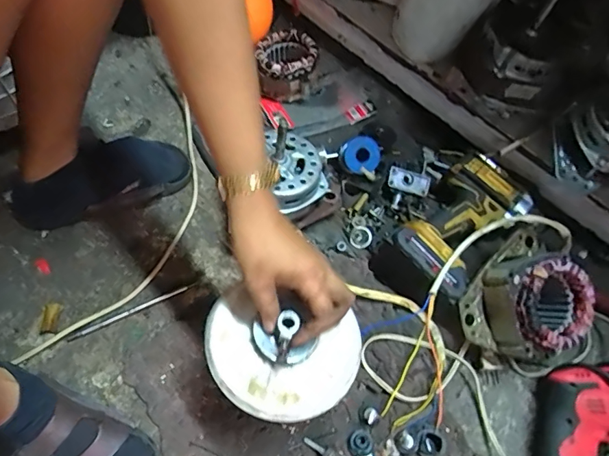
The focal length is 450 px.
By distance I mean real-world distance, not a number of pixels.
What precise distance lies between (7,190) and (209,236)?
321mm

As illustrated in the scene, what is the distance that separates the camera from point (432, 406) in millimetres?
541

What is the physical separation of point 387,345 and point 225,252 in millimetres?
254

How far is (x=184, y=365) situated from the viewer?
545mm

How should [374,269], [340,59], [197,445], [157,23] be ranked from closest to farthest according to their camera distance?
[157,23] → [197,445] → [374,269] → [340,59]

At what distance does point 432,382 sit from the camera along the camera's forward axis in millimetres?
548

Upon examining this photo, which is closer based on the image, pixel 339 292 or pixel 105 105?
pixel 339 292

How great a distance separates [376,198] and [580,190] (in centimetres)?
26.4

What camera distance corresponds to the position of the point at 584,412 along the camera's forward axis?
52.0 cm

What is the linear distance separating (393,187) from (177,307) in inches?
14.14

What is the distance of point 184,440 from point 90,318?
0.205 metres

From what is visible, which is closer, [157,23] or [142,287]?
[157,23]

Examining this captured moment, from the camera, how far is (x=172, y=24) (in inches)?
12.86

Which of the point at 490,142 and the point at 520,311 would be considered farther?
the point at 490,142

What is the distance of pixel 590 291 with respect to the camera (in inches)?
21.75

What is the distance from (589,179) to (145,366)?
2.023 feet

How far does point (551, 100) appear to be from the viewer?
0.728 metres

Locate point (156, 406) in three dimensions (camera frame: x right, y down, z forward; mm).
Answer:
(-181, 218, 520)

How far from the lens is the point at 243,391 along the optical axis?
1.326ft

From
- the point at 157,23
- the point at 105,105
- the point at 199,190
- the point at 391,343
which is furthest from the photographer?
the point at 105,105

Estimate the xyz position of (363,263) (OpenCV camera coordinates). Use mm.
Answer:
(77, 51, 621)

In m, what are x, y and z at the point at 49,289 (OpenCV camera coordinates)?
(-0.351, 0.085, 0.585)

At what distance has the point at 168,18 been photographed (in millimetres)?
325
